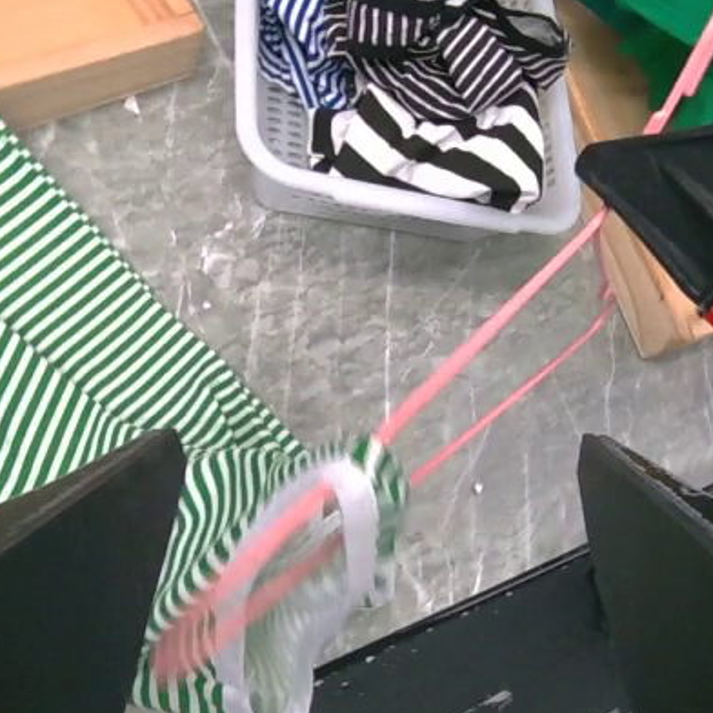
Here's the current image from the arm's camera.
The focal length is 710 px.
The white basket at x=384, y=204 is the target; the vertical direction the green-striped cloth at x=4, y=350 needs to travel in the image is up.
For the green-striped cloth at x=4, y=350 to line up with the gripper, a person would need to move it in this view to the right.
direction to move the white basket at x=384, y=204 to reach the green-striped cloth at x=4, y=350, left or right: left
